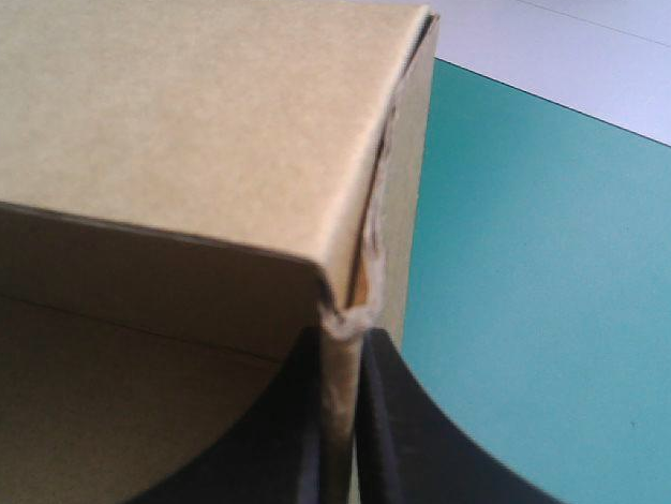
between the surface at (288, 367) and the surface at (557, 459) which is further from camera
the surface at (557, 459)
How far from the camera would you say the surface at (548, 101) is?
Approximately 43.6 centimetres.
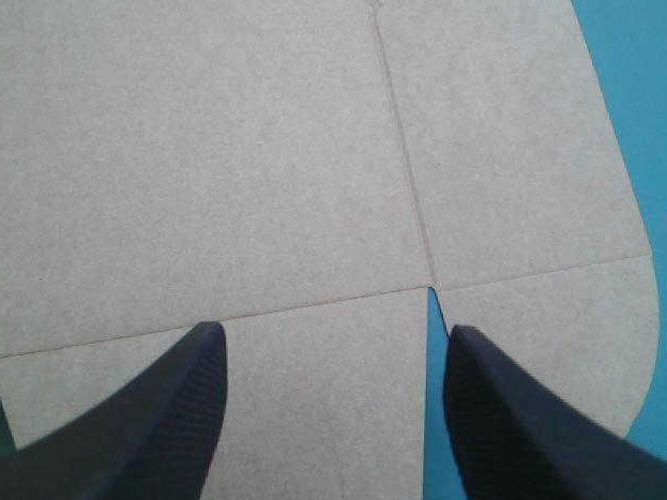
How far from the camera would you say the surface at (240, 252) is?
Approximately 23.7 centimetres.
